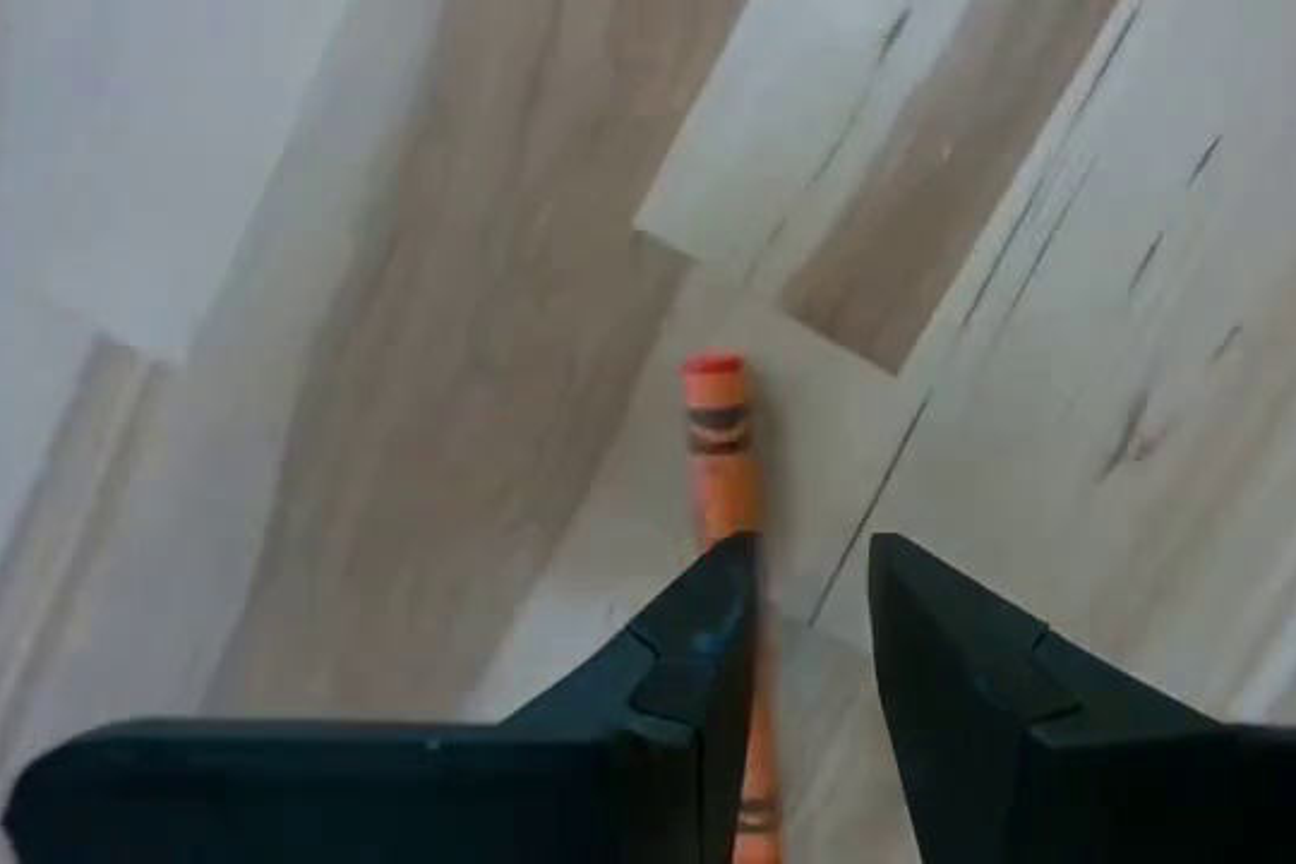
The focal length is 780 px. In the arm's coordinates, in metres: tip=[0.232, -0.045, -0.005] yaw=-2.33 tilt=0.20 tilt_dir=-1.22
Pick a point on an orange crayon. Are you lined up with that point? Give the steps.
Orange crayon: at (714, 380)
Where the gripper would land: (810, 554)
Offset right in the picture ≈ -0.015 m
Offset up in the picture ≈ 0.027 m
Picture right, in the arm's axes = (cos(yaw), sin(yaw)) = (cos(-2.33), sin(-2.33)) = (-0.688, -0.725)
Picture up, in the arm's axes = (-sin(yaw), cos(yaw)) = (0.725, -0.688)
Move = offset right · picture right + offset up · picture up = -0.015 · (-0.688, -0.725) + 0.027 · (0.725, -0.688) = (0.030, -0.008) m
New position = tip + move = (0.232, -0.045) + (0.030, -0.008) = (0.262, -0.053) m
Distance to move = √(0.030² + (-0.008)²) = 0.031 m
Lined up (within 0.02 m)? 0.031 ≥ 0.02, so no
